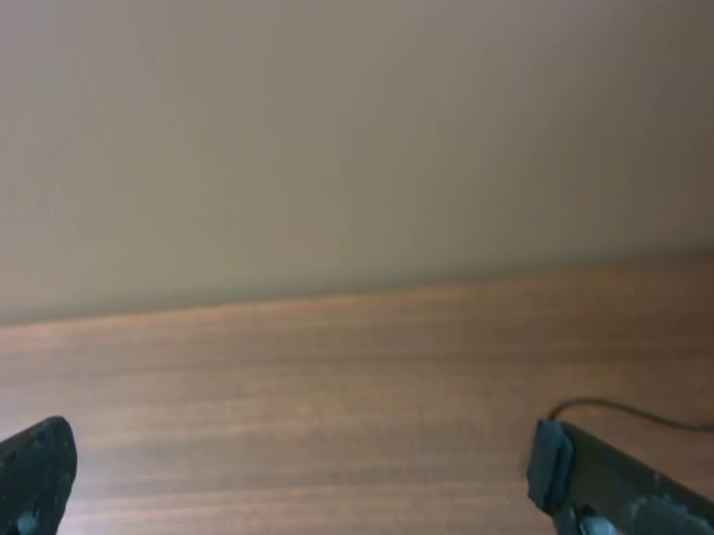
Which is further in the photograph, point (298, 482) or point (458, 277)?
point (458, 277)

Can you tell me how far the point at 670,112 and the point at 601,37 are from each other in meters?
0.119

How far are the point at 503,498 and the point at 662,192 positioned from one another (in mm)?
386

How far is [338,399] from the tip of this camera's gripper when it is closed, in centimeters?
39.3

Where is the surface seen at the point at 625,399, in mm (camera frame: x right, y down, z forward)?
(246, 121, 467)

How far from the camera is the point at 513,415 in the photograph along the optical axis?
0.457m

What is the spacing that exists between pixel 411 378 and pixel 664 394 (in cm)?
22.9

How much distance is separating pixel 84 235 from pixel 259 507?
0.347 meters

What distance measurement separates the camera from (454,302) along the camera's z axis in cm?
57.2

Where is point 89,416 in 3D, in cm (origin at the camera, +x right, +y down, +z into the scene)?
(-27.2, 15.3, 46.6)

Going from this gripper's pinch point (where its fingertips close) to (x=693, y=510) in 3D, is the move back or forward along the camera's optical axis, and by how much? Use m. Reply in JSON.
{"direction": "back", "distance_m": 0.029}

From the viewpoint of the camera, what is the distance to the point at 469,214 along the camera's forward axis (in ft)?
1.823

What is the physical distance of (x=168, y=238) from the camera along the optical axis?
527mm

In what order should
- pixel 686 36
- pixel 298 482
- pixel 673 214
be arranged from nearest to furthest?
pixel 298 482 → pixel 686 36 → pixel 673 214

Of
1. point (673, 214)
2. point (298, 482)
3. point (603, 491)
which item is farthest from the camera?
point (673, 214)

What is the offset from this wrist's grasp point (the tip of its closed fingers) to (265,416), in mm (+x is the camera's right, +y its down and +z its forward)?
(-80, 110, 367)

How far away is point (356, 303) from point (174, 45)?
13.06 inches

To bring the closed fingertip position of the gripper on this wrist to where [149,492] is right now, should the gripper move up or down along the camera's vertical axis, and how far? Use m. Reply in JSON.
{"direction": "down", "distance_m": 0.163}

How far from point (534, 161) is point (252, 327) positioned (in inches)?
14.03

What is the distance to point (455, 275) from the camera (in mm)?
609

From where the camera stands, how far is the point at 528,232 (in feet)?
1.911

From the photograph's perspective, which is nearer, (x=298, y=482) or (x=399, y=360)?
(x=298, y=482)

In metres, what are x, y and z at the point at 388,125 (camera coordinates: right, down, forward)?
(0.030, -0.138, 0.474)

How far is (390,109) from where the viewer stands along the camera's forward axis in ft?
1.518

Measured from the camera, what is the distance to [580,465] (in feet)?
0.281

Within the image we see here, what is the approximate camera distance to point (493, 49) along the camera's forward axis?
1.438ft
